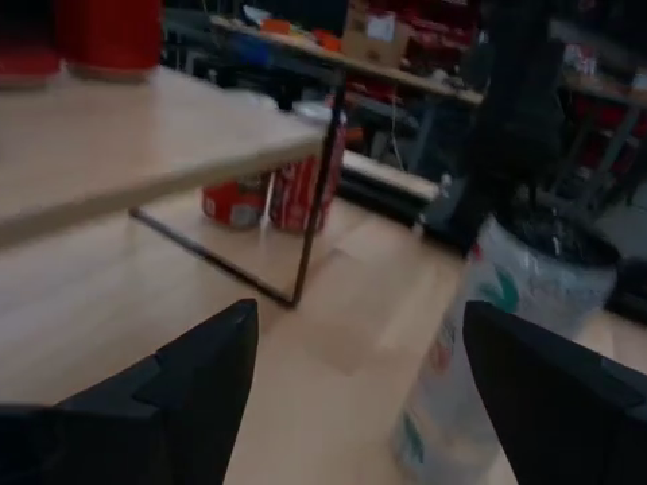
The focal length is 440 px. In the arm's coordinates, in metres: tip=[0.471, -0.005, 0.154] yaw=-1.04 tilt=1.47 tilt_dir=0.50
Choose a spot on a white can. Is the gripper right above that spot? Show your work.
White can: at (444, 403)
Spot straight below the gripper: below the image
Error right in the image ≈ 0.072 m
Error up in the image ≈ 0.070 m
Image right, in the arm's axes = (cos(yaw), sin(yaw)) = (cos(-1.04), sin(-1.04)) = (0.506, -0.862)
Image up, in the arm's axes = (-sin(yaw), cos(yaw)) = (0.862, 0.506)
Move = error right × image right + error up × image up = 0.072 × (0.506, -0.862) + 0.070 × (0.862, 0.506) = (0.097, -0.027) m
New position = tip + move = (0.471, -0.005) + (0.097, -0.027) = (0.568, -0.032) m
Length of the move = √(0.097² + (-0.027)²) = 0.101 m
Lined up (within 0.02 m)? 0.101 ≥ 0.02, so no
